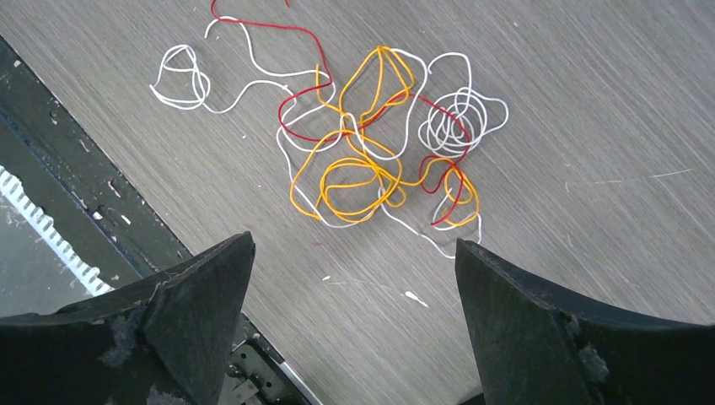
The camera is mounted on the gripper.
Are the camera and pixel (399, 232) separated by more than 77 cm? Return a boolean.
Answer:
false
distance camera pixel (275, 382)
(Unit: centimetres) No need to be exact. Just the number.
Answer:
38
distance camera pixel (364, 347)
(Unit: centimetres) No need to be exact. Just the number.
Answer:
37
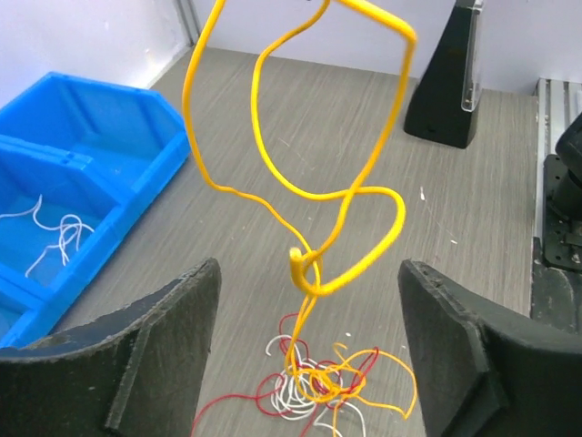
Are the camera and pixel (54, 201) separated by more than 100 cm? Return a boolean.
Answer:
false
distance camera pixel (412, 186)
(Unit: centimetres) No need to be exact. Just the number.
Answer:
56
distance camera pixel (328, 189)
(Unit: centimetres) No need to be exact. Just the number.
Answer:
58
